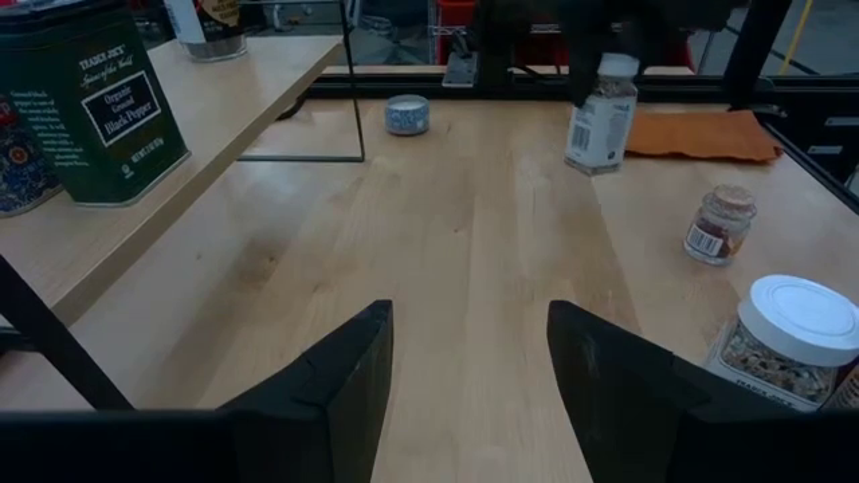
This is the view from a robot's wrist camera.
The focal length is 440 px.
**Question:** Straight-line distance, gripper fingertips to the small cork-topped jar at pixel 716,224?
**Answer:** It's 34.3 cm.

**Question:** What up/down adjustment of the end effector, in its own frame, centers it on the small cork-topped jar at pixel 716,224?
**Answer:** Move the gripper 5.1 cm down.

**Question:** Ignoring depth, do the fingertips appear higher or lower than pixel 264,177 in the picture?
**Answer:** In the picture, the fingertips appear lower than pixel 264,177.

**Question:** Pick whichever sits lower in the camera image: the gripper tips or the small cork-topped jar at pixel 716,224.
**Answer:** In the camera image, the gripper tips appear lower than the small cork-topped jar at pixel 716,224.

